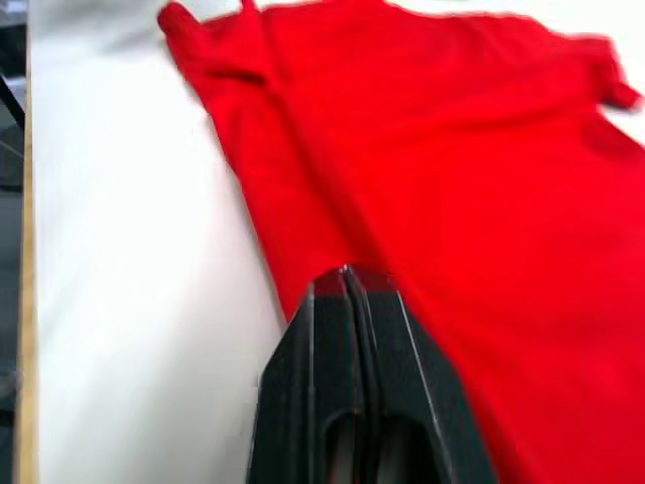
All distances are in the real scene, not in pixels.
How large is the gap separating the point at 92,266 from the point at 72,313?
22 mm

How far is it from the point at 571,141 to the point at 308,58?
0.185m

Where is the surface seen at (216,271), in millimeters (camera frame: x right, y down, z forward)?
(-45, 14, 167)

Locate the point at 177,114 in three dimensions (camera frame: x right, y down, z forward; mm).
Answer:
(-89, -76, 240)

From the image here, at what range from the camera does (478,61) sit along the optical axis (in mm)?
297

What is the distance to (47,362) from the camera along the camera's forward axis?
14.0 cm

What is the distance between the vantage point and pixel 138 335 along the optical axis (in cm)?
15.2

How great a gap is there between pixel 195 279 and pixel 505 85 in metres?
0.237

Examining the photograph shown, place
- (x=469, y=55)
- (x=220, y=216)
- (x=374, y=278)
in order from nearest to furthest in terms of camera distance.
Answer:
1. (x=374, y=278)
2. (x=220, y=216)
3. (x=469, y=55)

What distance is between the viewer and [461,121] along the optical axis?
23.2 cm

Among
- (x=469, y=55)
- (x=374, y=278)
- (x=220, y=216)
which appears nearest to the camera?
(x=374, y=278)

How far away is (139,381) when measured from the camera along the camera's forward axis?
5.50 inches

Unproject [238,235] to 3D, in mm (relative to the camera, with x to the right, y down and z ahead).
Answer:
(-38, -2, 178)

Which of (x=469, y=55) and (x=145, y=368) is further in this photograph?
(x=469, y=55)

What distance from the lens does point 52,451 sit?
0.399 feet

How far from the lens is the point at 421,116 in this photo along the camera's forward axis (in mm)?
233

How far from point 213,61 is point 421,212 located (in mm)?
184

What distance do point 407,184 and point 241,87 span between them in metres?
0.132

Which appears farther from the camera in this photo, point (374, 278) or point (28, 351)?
point (28, 351)

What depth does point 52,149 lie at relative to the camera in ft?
0.722

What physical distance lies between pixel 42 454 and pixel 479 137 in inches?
9.67

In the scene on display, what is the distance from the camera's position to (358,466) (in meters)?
0.058
